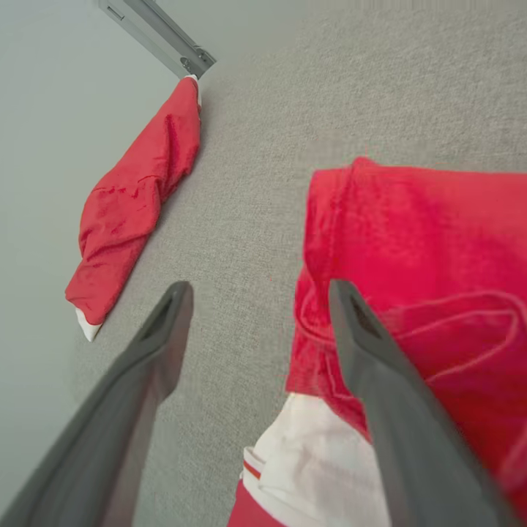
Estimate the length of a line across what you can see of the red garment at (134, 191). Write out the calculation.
Physical span ≈ 29.4 cm
Edges: (72, 302), (196, 83)
Span in pixels = sqrt((196 - 72)^2 + (302 - 83)^2) = 252 px
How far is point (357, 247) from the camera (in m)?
0.153
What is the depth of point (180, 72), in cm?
91.3
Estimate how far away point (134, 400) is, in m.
0.070
